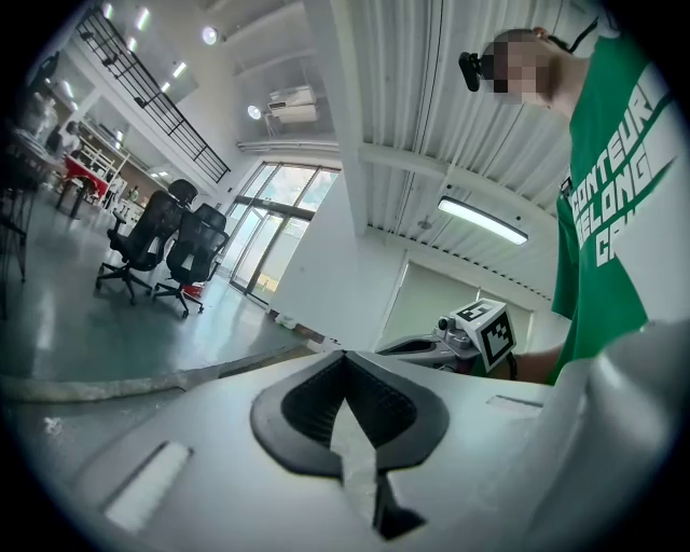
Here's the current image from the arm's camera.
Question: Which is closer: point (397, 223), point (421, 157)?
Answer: Point (421, 157)

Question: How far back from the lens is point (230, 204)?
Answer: 4.78m

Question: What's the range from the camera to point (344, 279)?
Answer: 3.28m

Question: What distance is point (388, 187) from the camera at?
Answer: 2.10m

